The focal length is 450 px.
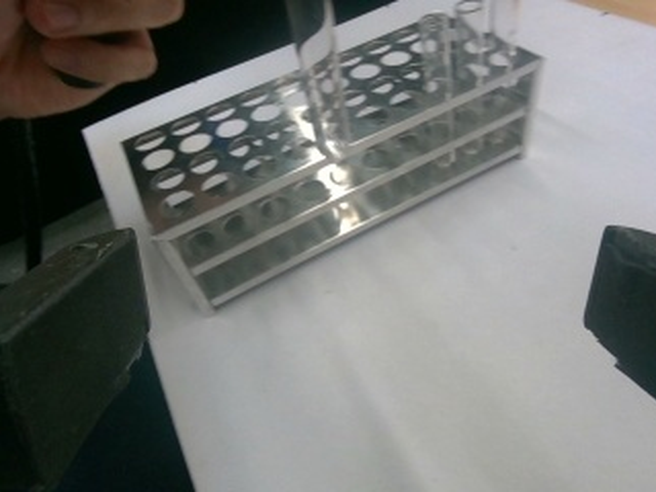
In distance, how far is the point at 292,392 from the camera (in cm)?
22.6

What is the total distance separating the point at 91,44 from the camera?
186 mm

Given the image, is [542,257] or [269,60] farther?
[269,60]

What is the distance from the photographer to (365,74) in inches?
11.07

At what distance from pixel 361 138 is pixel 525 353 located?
0.14 m

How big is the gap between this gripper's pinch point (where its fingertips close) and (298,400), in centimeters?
13.2

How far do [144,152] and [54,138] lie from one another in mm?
1111

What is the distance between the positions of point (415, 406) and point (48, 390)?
0.18m

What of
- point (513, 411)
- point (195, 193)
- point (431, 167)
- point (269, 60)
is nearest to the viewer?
point (513, 411)

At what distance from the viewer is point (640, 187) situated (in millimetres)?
275

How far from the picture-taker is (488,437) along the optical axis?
195 mm

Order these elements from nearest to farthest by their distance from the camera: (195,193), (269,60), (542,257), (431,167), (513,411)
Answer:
(513,411) → (195,193) → (542,257) → (431,167) → (269,60)

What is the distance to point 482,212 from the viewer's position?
0.932 ft

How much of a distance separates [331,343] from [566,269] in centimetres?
13.7

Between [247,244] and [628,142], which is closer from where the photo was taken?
[247,244]

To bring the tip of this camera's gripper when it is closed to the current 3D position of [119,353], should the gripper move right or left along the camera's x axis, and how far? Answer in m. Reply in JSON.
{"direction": "left", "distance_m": 0.047}

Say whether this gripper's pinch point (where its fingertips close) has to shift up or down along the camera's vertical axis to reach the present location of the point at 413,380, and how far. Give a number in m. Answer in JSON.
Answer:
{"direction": "down", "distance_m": 0.058}

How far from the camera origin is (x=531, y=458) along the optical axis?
0.19 meters

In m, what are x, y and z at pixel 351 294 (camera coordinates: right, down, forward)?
(0.014, 0.028, 0.260)

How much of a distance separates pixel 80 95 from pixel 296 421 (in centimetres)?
18.8

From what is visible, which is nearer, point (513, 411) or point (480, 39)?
point (513, 411)

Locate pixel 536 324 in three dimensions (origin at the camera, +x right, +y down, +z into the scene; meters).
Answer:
(0.107, 0.041, 0.227)

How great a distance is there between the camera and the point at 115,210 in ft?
1.16

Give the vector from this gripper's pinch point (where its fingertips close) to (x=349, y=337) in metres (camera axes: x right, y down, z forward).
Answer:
(0.002, 0.041, 0.129)

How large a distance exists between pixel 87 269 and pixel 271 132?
0.20 metres

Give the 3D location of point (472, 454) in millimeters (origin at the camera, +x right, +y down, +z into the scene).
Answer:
(63, 91, 192)

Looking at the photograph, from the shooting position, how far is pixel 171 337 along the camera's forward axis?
0.26 metres
